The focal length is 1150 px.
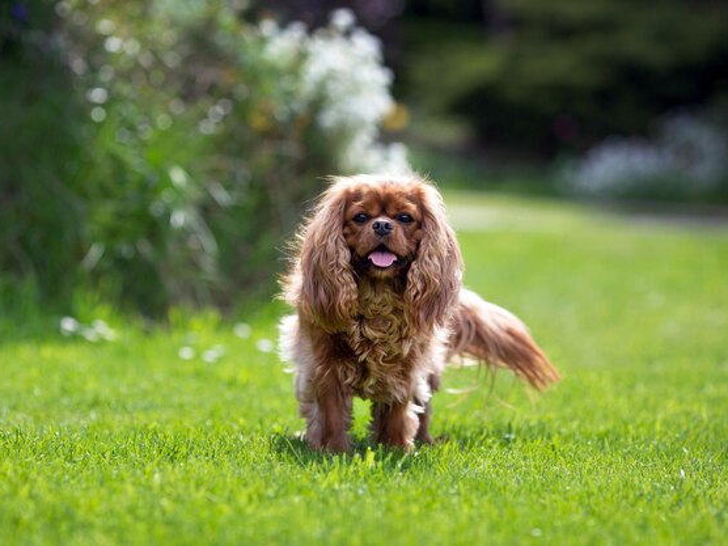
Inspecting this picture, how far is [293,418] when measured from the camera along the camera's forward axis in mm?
5765

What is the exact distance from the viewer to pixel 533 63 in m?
26.2

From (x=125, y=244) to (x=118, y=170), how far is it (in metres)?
0.58

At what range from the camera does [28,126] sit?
318 inches

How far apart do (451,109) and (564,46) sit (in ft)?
9.80

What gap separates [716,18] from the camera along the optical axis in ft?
83.6

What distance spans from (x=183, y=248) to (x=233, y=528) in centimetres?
501

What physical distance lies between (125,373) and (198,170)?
2269 mm

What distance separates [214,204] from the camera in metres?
8.85

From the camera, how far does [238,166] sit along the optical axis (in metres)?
9.00

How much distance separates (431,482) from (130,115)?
4975 millimetres

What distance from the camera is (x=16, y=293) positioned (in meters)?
7.75

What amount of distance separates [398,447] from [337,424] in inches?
11.5

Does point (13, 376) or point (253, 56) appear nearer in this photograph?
point (13, 376)

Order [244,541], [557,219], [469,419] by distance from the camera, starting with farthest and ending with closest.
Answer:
[557,219], [469,419], [244,541]

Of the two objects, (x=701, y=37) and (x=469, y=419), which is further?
(x=701, y=37)

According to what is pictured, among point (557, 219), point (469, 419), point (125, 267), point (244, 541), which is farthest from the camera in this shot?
point (557, 219)

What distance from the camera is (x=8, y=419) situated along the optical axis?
5.43m

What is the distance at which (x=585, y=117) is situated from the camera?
26.2 m

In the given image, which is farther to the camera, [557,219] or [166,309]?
[557,219]

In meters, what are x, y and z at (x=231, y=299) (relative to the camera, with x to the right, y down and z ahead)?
(-1.02, 0.20, 8.88)

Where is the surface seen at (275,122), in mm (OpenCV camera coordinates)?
(-699, -1190, 9108)

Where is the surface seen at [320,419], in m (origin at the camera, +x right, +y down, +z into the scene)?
(-0.19, 0.63, 4.94)
